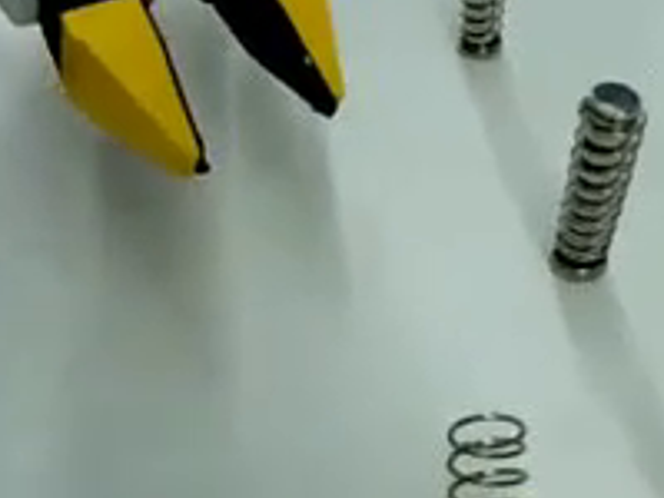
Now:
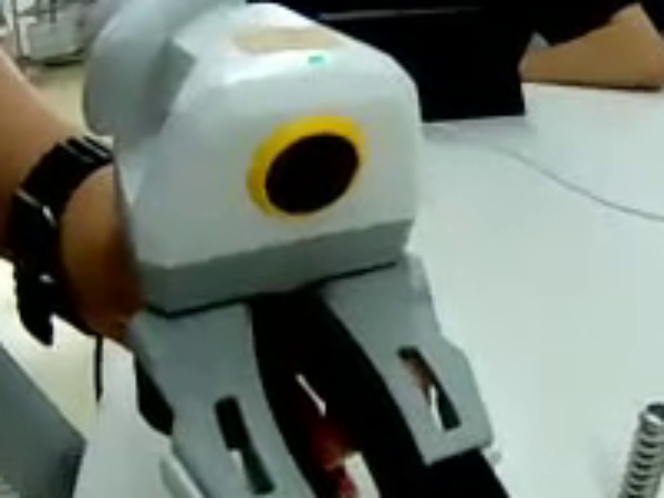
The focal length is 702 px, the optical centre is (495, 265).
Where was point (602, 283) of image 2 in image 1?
out of view
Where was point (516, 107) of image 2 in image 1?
out of view
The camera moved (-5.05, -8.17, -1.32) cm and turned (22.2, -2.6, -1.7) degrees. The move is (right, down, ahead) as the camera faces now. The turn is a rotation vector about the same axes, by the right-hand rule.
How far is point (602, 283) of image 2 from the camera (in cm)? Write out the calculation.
In image 1: out of view, so can't triangulate
Estimated depth ≈ 43.7 cm
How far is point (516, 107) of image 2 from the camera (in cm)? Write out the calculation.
In image 1: out of view, so can't triangulate
Estimated depth ≈ 71.5 cm
